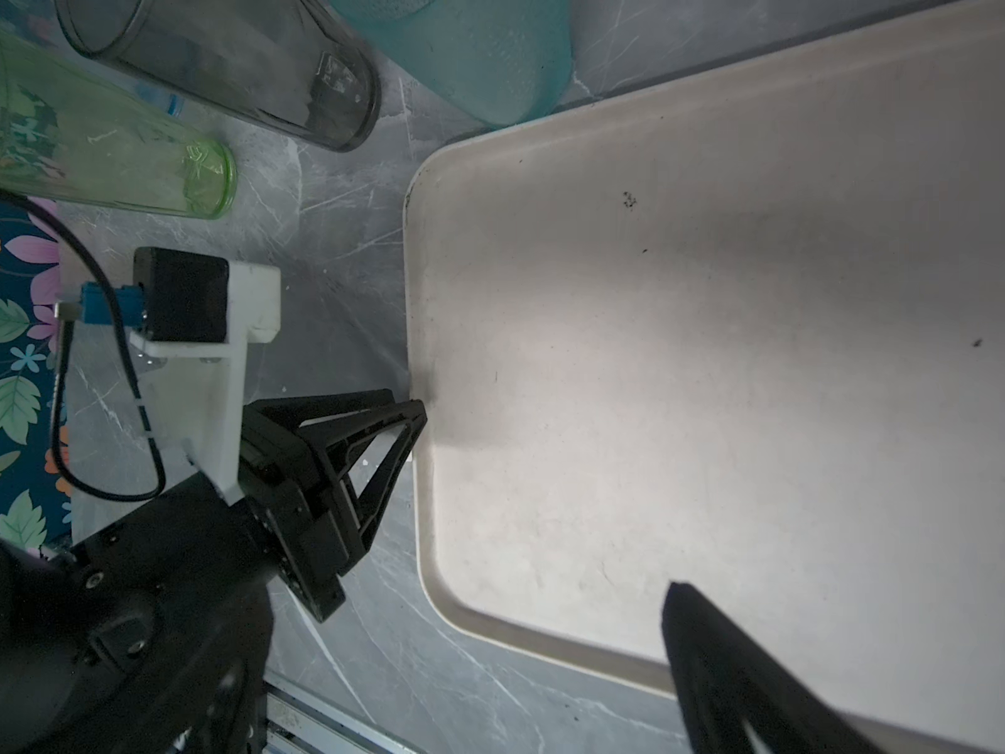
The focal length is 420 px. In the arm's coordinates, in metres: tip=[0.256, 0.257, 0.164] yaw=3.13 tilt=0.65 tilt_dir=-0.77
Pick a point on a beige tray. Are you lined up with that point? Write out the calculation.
Beige tray: pixel (723, 271)
Where the gripper would land if it went straight down: (596, 455)
Offset right in the picture ≈ 0.056 m
Offset up in the picture ≈ 0.087 m
Picture right, in the arm's axes = (cos(yaw), sin(yaw)) = (cos(3.13), sin(3.13)) = (-1.000, 0.012)
Picture up, in the arm's axes = (-sin(yaw), cos(yaw)) = (-0.012, -1.000)
Move = offset right * picture right + offset up * picture up = 0.056 * (-1.000, 0.012) + 0.087 * (-0.012, -1.000) = (-0.057, -0.086) m
Target = tip + move = (0.256, 0.257) + (-0.057, -0.086) = (0.199, 0.171) m
Length of the move = sqrt((-0.057)^2 + (-0.086)^2) = 0.103 m
Lined up (within 0.02 m)? 0.103 >= 0.02, so no
